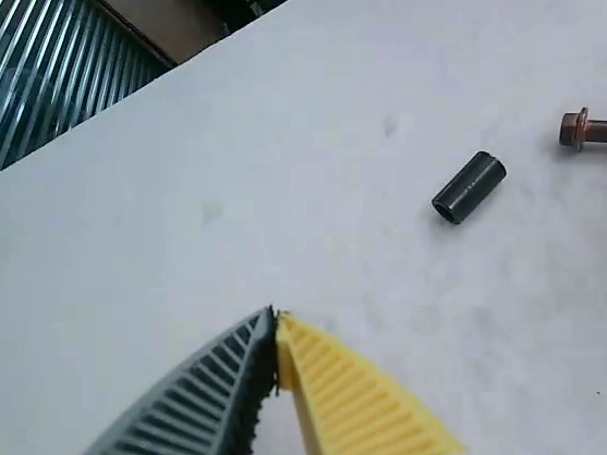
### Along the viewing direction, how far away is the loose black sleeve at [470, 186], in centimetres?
24.9

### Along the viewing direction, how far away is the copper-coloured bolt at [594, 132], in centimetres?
23.9

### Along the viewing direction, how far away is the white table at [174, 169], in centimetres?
44.4

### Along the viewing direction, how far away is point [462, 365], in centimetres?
22.0

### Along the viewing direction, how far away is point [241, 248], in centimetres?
33.8

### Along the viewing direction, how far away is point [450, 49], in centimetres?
34.8

